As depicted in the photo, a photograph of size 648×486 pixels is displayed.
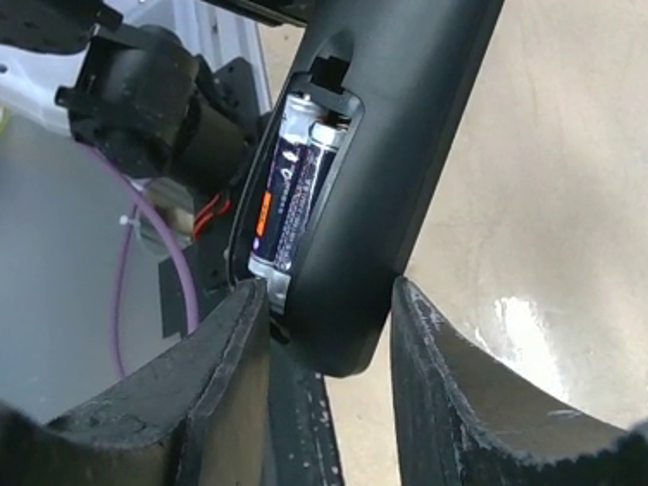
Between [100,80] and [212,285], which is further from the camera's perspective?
[212,285]

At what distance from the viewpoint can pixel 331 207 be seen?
0.14 m

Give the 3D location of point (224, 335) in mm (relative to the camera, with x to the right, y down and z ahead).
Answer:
(-15, 14, 107)

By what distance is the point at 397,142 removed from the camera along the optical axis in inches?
5.23

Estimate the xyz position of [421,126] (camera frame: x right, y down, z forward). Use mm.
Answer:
(19, -23, 132)

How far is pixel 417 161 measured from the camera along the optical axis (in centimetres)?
13.5

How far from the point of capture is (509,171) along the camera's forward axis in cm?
40.1

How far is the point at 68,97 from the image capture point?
15.89 inches

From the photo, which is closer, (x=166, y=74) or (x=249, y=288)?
(x=249, y=288)

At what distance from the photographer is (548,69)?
0.41 m

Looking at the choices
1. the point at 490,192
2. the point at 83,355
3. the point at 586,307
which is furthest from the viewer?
the point at 83,355

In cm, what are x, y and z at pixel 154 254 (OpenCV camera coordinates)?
(-13.8, 0.9, 55.6)

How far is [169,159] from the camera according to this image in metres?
0.46

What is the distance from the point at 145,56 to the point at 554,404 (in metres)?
0.39

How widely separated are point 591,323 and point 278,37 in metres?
0.36

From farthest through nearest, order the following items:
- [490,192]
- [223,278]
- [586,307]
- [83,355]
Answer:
[83,355] > [223,278] > [490,192] > [586,307]

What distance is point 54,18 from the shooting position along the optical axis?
29.1cm

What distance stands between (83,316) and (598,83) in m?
0.44

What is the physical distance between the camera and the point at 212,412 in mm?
77

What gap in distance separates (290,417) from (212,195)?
0.18m

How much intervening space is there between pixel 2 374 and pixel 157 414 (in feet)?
2.04

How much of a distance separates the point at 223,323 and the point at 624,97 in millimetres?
332

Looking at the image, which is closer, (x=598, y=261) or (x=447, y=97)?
(x=447, y=97)
